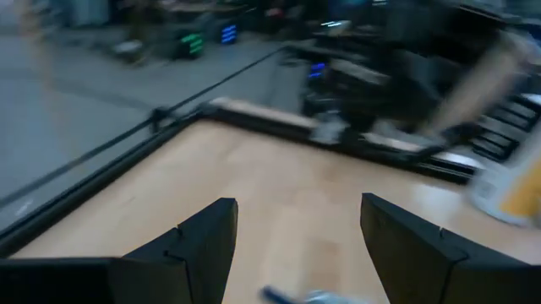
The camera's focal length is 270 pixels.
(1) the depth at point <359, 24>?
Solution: 0.235 m
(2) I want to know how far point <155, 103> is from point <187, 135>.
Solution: 2.511 m
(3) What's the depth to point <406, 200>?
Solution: 0.497 m
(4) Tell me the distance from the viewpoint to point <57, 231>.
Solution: 0.314 m
